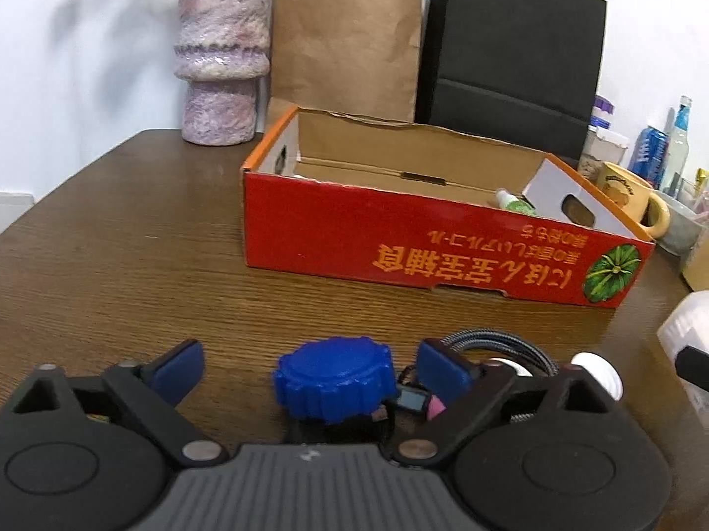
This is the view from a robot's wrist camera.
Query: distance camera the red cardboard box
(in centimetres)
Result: 22.8
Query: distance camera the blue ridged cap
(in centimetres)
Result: 13.9
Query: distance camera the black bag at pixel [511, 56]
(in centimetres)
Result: 38.5
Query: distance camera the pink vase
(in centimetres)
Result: 40.7
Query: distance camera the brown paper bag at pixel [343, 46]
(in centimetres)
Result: 44.4
